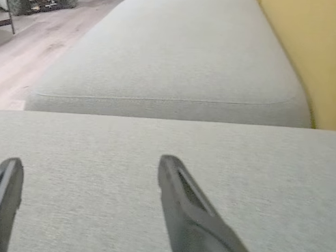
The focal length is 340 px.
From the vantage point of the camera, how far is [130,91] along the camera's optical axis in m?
0.66

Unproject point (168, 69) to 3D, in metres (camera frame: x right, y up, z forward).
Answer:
(-0.002, 0.114, 0.703)

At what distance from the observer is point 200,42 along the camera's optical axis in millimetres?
825

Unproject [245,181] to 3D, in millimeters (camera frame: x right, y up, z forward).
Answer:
(74, -55, 358)

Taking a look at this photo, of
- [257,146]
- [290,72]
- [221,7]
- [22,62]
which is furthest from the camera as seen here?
[22,62]

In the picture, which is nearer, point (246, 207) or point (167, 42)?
point (246, 207)

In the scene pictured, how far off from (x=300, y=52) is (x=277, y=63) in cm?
7.7

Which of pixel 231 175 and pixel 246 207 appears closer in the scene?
pixel 246 207

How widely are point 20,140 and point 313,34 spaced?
1.971 ft

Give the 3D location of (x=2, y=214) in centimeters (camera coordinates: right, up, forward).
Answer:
(-4.2, -2.3, 7.9)

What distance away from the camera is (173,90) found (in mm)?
656

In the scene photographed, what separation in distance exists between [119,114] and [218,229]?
1.915ft

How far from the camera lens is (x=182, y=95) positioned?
0.65m

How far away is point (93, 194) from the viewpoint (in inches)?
12.92

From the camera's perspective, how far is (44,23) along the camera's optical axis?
2.72 meters

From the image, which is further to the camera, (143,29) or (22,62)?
(22,62)

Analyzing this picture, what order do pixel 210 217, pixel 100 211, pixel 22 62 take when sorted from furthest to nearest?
pixel 22 62 > pixel 100 211 > pixel 210 217

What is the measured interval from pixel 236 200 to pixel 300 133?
178 mm

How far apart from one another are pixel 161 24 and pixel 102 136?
2.037 ft

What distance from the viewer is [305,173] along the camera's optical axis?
37.6 centimetres

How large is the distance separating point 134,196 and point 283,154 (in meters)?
0.18

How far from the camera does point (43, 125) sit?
1.540 ft

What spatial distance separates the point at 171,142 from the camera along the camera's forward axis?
0.42 meters
